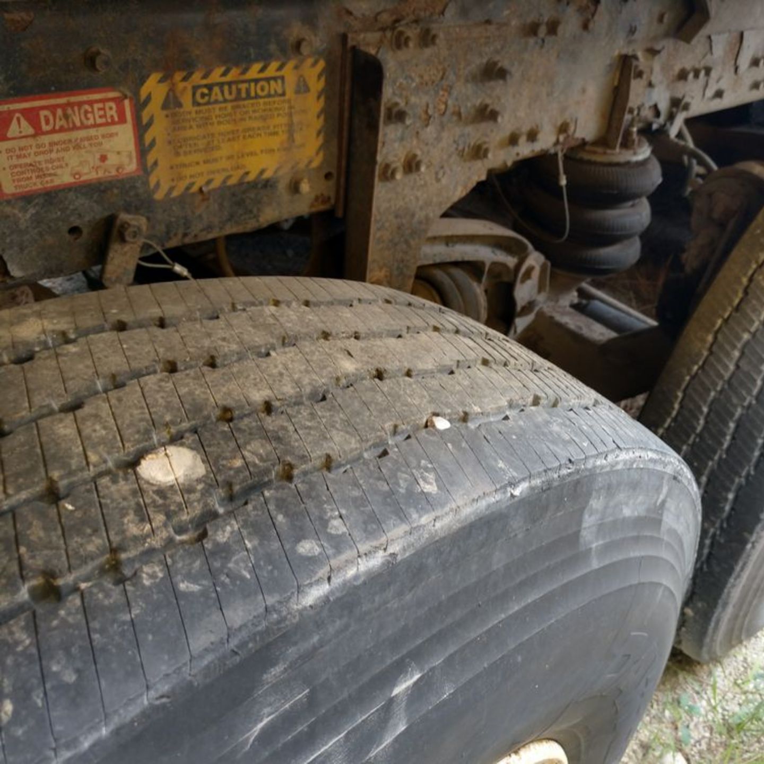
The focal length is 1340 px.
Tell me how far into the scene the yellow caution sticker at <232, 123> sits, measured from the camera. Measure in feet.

5.6

